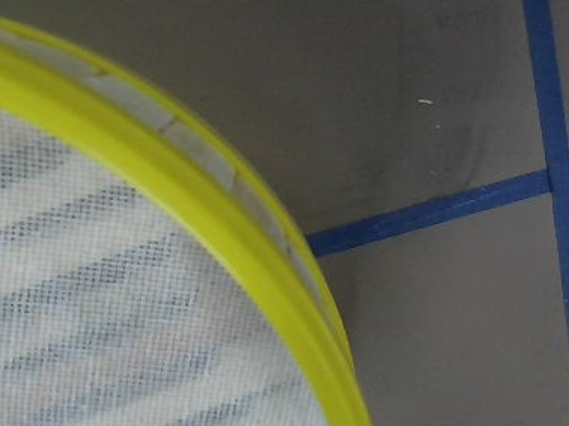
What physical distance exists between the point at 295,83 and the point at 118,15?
6.4cm

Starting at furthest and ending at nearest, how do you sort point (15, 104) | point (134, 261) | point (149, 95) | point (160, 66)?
point (160, 66) → point (134, 261) → point (149, 95) → point (15, 104)

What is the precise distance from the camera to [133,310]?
6.09 inches

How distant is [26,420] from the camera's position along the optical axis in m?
0.16

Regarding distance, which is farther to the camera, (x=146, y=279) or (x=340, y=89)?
(x=340, y=89)

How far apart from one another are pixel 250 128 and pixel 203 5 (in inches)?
1.74

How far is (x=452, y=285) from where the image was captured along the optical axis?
27.6cm

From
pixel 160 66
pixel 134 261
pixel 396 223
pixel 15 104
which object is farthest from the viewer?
pixel 396 223

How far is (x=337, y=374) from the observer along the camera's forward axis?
0.406ft

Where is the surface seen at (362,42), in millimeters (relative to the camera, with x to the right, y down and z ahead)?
(28, -60, 251)

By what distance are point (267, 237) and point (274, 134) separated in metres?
0.14

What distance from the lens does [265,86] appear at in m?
0.25

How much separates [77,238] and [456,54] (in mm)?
162

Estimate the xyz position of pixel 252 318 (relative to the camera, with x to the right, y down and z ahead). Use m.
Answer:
(-0.007, 0.024, 0.155)

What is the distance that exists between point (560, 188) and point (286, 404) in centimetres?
16.4

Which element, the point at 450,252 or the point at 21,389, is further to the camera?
the point at 450,252

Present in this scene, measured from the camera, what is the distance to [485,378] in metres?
0.29

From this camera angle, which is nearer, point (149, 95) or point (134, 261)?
point (149, 95)

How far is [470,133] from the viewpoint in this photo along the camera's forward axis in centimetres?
26.2

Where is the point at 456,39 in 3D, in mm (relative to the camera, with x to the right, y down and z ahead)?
(62, -62, 253)

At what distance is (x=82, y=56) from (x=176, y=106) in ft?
0.06

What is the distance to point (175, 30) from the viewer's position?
24.4 centimetres

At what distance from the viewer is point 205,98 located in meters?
0.25
